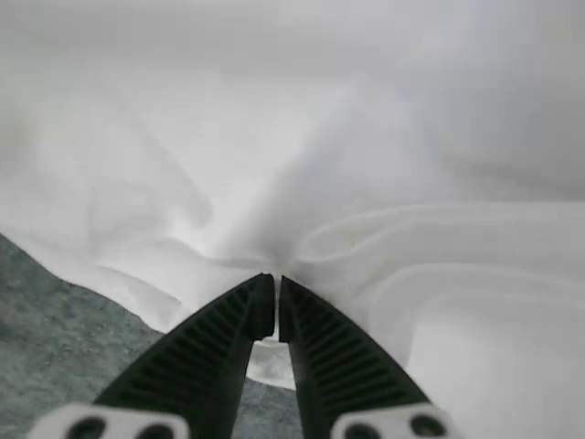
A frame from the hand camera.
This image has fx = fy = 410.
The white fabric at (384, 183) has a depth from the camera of 11.1 centimetres.
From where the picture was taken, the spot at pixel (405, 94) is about 10.0 centimetres away.
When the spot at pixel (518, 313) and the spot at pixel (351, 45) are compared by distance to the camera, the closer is the spot at pixel (351, 45).
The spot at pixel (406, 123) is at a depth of 10.4 centimetres.
